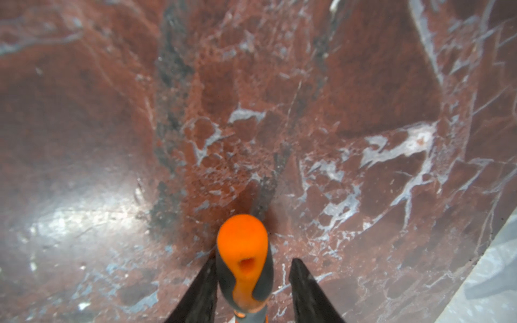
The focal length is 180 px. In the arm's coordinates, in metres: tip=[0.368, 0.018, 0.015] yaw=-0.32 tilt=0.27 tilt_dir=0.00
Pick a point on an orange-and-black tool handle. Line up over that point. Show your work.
Orange-and-black tool handle: at (243, 250)
Going straight down, the gripper lands at: (249, 266)
Offset right in the picture ~ -0.006 m
Offset up in the picture ~ 0.025 m
Picture right, in the arm's axes = (cos(yaw), sin(yaw)) = (cos(-0.32), sin(-0.32)) = (0.949, -0.315)
Picture up, in the arm's axes = (-sin(yaw), cos(yaw)) = (0.315, 0.949)
Move = offset right * picture right + offset up * picture up = -0.006 * (0.949, -0.315) + 0.025 * (0.315, 0.949) = (0.002, 0.026) m
New position = tip + move = (0.368, 0.018) + (0.002, 0.026) = (0.370, 0.044) m
Distance to move = sqrt(0.002**2 + 0.026**2) = 0.026 m
Lined up before the move (within 0.02 m)? 0.026 >= 0.02, so no
